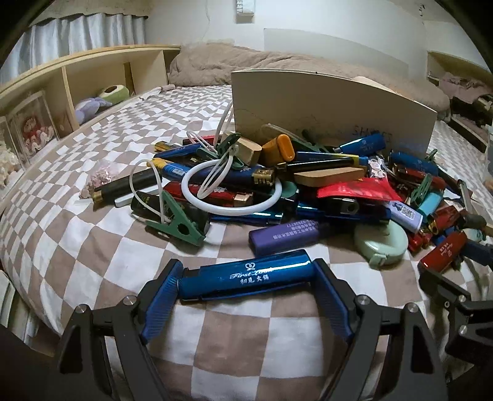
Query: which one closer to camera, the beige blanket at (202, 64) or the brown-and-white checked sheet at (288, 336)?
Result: brown-and-white checked sheet
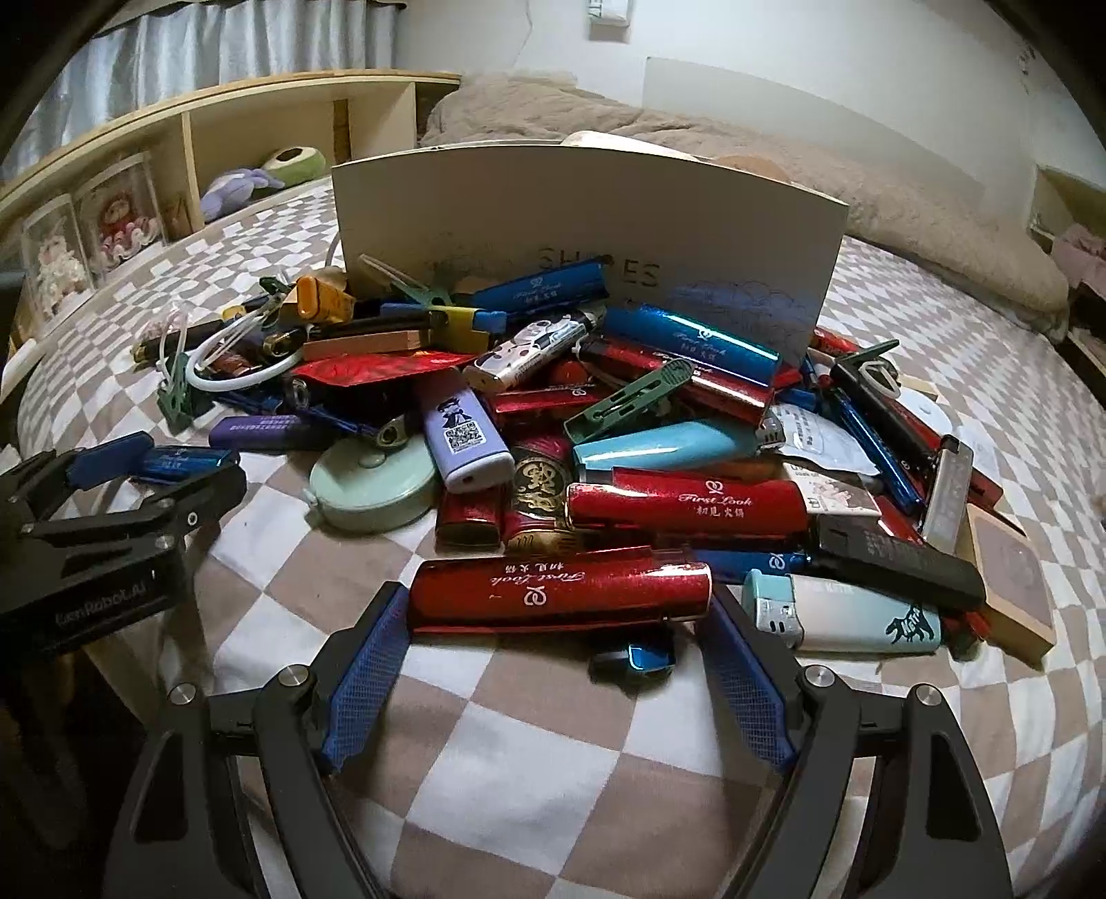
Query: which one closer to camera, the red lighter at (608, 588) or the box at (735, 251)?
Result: red lighter
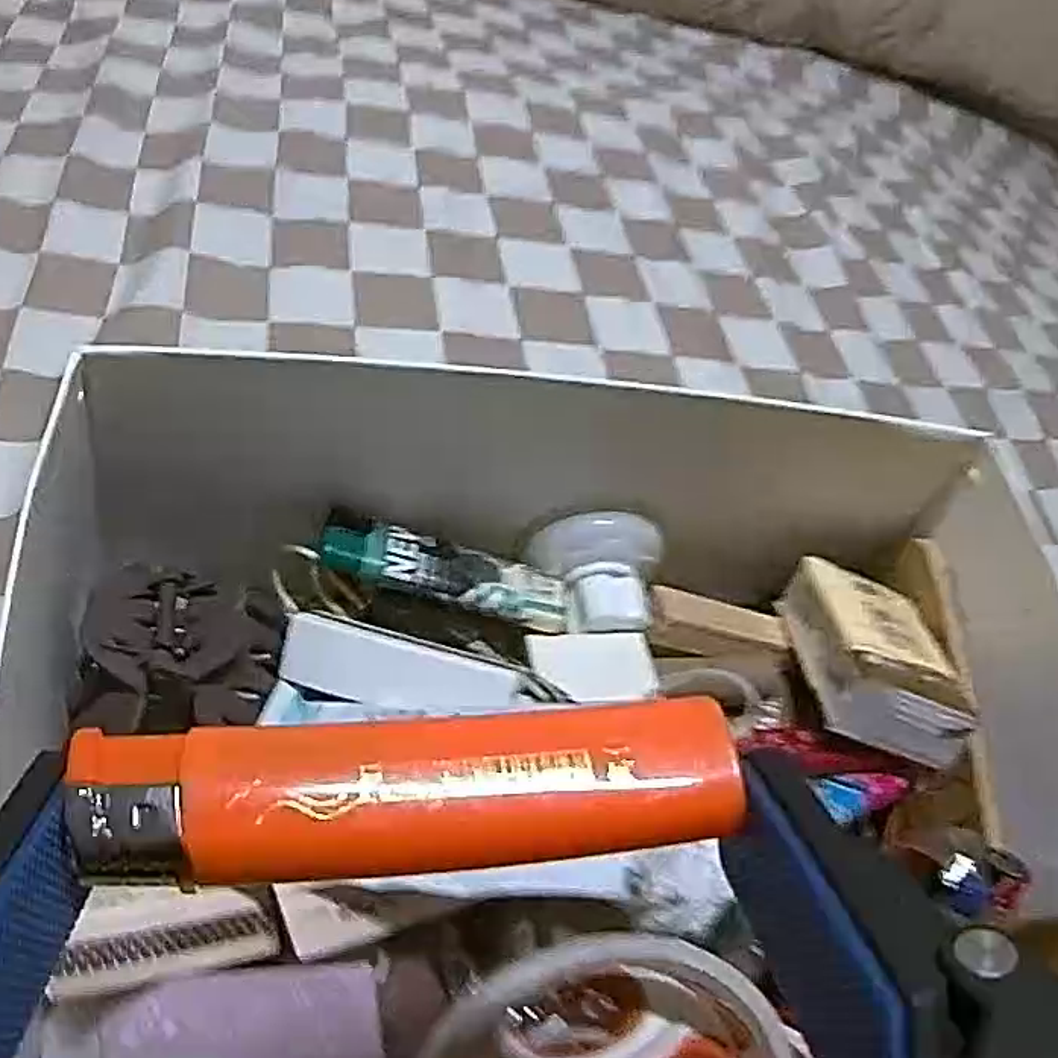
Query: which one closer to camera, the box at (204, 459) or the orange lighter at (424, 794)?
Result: orange lighter
